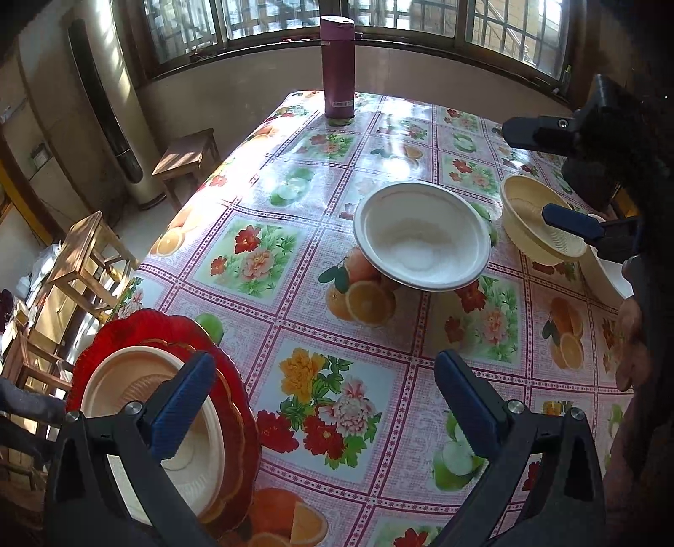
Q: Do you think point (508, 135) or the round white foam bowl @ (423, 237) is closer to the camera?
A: Point (508, 135)
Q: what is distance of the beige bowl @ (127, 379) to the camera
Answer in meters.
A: 0.165 meters
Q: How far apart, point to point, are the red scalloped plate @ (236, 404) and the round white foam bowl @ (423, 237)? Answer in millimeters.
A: 243 millimeters
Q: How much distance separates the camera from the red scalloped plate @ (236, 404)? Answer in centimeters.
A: 15.3 centimeters
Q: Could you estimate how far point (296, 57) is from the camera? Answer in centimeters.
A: 93.0 centimeters
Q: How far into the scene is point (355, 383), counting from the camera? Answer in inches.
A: 7.7 inches
